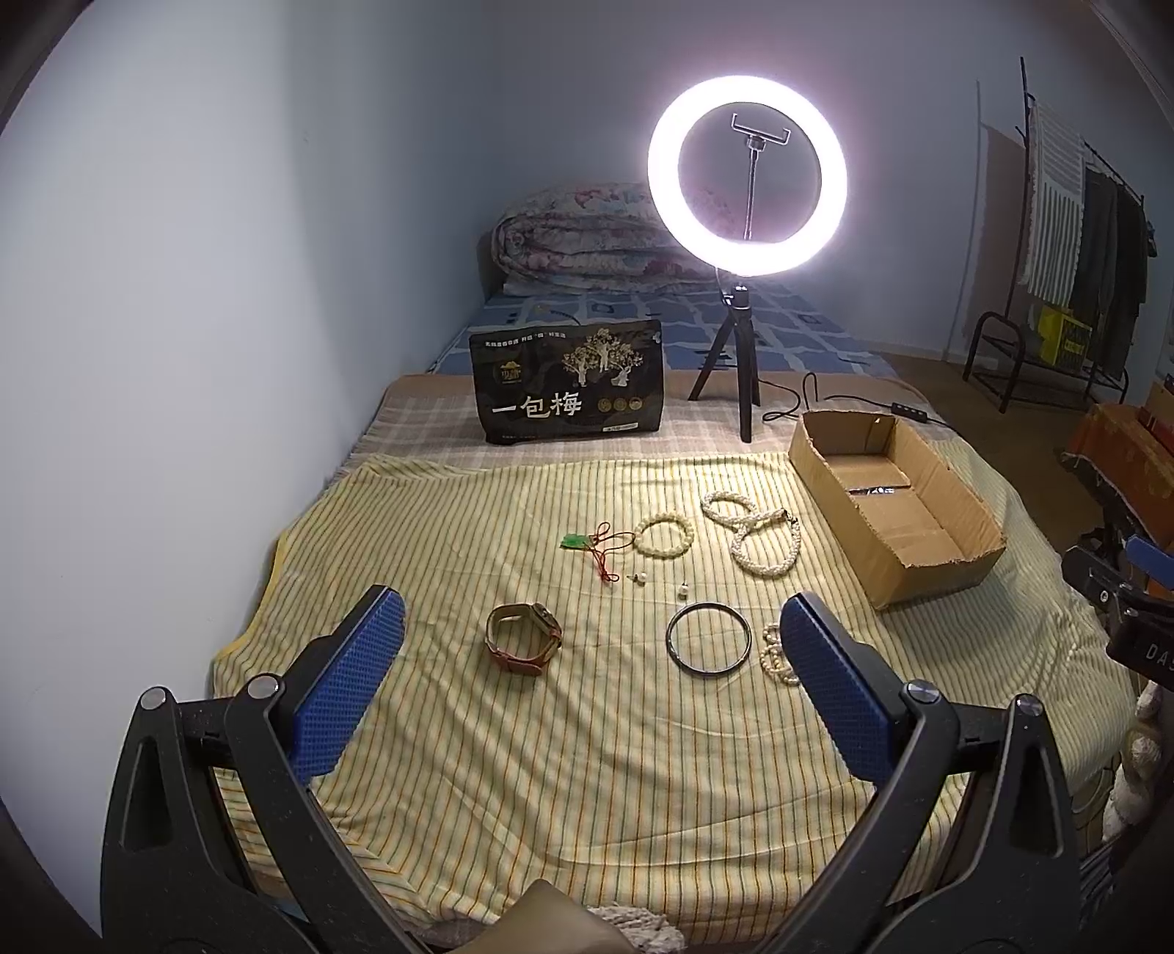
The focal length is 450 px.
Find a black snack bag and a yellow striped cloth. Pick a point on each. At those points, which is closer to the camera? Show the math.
Black snack bag: at (569, 382), depth ≈ 55.2 cm
Yellow striped cloth: at (588, 771), depth ≈ 25.2 cm
Comparison: 25.2 < 55.2
Closer to the camera: yellow striped cloth
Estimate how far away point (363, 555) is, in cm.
40.6
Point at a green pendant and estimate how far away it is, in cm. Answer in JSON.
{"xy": [574, 542], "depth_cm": 42.9}
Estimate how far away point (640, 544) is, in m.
0.424
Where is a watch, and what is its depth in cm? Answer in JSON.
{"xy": [523, 637], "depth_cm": 34.3}
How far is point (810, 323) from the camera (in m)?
1.091
